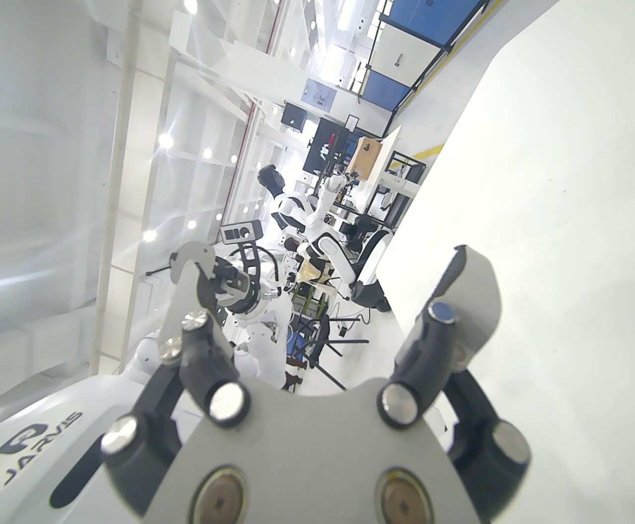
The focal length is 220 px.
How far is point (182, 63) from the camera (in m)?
3.329
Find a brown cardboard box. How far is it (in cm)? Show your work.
Pixel: (367, 152)
Edge pixels: (357, 173), (371, 138)
Apparent size = √((371 − 357)² + (173 − 138)²) = 38 px
True size ≈ 31.8 cm
Depth = focal length × true size / apparent size = 220 × 31.8 / 38 = 184.1 cm
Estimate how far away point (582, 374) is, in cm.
16.3
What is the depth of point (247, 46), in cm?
375.0
